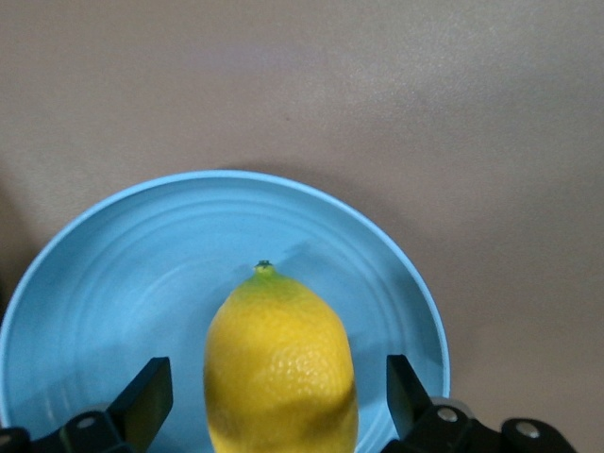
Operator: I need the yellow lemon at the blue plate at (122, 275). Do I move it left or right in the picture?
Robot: Left
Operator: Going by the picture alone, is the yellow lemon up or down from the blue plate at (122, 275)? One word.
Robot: Down
